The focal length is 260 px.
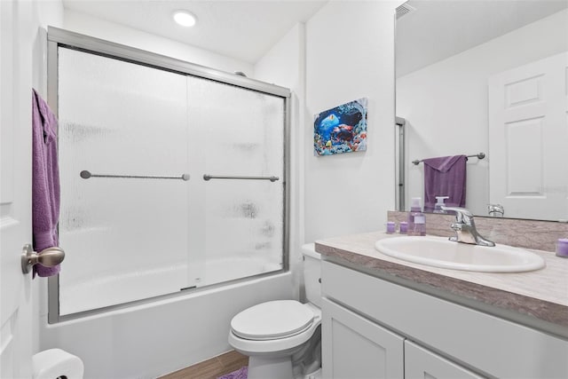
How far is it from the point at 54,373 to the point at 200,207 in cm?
99

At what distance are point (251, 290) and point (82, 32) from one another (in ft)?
7.07

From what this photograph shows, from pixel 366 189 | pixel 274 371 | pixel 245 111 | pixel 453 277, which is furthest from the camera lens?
pixel 245 111

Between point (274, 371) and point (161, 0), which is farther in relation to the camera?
point (161, 0)

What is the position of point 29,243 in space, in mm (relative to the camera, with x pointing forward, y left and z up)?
(552, 542, -115)

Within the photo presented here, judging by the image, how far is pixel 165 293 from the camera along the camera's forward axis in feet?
4.99

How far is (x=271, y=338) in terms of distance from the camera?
1.19 m

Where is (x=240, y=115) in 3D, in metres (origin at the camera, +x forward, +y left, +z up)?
(1.85, 0.31, 0.53)

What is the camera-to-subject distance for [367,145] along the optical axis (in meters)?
1.47

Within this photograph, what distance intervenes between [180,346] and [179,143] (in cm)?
120

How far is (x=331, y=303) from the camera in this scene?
96 cm

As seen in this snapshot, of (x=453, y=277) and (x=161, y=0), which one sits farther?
(x=161, y=0)

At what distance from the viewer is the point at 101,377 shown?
1.27 metres

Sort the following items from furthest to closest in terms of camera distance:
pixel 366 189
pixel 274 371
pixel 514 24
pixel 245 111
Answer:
pixel 245 111 → pixel 366 189 → pixel 274 371 → pixel 514 24

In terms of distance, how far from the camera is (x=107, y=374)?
128 centimetres

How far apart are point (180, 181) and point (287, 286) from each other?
3.48 feet

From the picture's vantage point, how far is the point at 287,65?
207 centimetres

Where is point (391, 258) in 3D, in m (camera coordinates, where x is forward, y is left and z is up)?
(0.78, -0.33, -0.21)

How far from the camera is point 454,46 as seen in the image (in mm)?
1129

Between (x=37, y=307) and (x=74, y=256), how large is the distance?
0.24 meters

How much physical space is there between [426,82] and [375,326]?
1.09 meters

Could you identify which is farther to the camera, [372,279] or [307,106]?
[307,106]

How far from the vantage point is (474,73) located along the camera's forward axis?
3.49 ft
